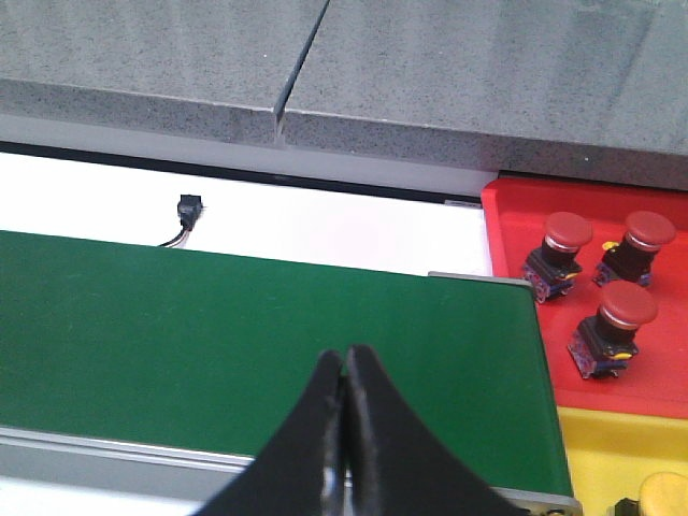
Q1. Suppose a robot drags the yellow tray @ column 615, row 450 a little to the left. Relative to the image, is that toward the centre or away from the centre?
A. toward the centre
B. away from the centre
A1. A

Q2. In a horizontally flipped print of this photo, which half, right or left, should you tell a friend to check for the red tray @ column 650, row 387?
A. right
B. left
A2. B

Q3. If the yellow tray @ column 615, row 450 is the target, which direction of camera turn would worsen the aim, left or right?
A. right
B. left
A3. B

